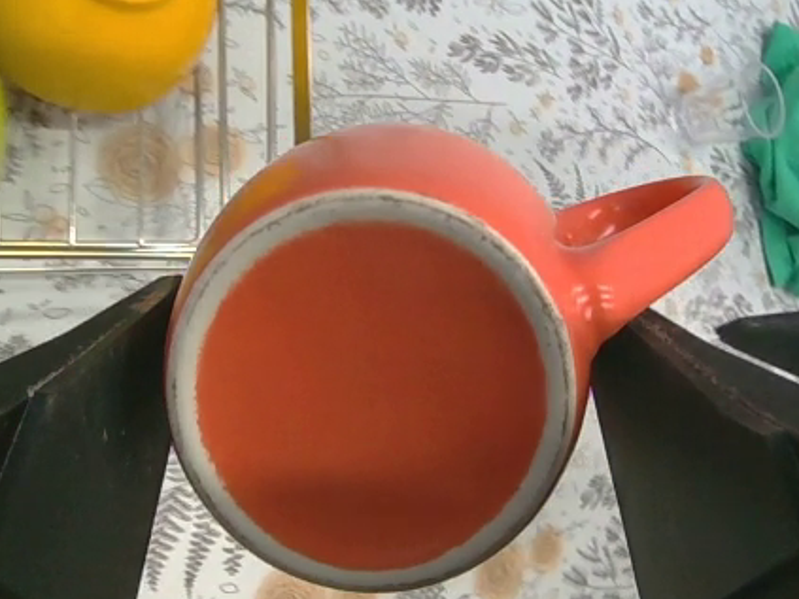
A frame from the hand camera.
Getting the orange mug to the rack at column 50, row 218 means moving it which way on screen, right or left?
left
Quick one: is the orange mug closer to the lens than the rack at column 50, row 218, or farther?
closer
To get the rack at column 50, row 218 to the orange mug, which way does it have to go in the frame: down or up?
down
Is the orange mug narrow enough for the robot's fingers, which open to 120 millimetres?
yes
